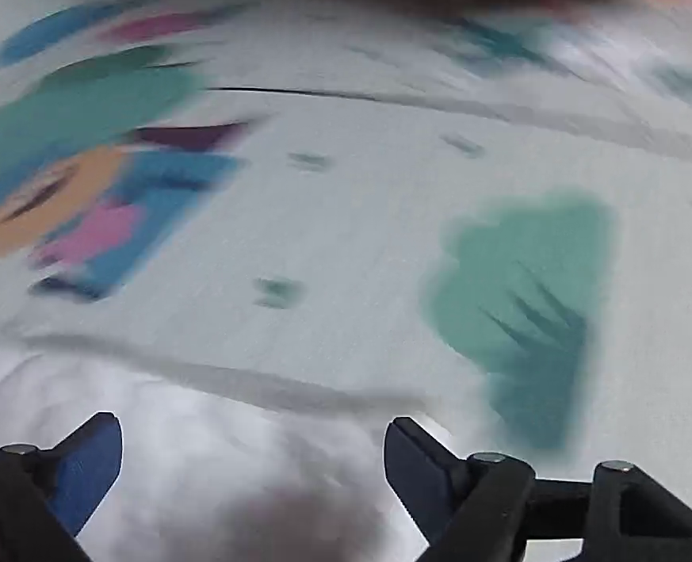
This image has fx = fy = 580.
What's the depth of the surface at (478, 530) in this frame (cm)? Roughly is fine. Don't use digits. seven centimetres
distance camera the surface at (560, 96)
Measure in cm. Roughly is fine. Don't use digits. forty-nine centimetres
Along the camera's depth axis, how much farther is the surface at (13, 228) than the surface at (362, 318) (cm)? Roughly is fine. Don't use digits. ten centimetres
